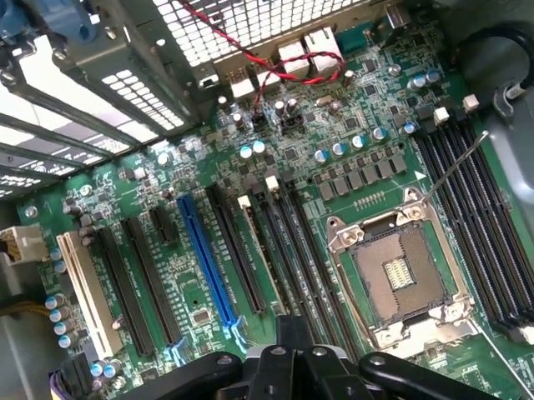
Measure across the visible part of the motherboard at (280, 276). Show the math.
True size ~ 30.9 cm
Opposite edges: (87, 357), (506, 183)
Apparent size = sqrt((506 - 87)**2 + (357 - 183)**2) = 454 px
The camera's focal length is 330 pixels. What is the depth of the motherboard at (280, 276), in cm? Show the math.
Distance = focal length * true size / apparent size = 330 * 30.9 / 454 = 22.5 cm
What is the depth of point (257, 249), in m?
0.223
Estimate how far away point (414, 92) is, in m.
0.223
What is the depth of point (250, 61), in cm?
20.6
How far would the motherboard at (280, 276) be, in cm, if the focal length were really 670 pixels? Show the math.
Distance = focal length * true size / apparent size = 670 * 30.9 / 454 = 45.6 cm
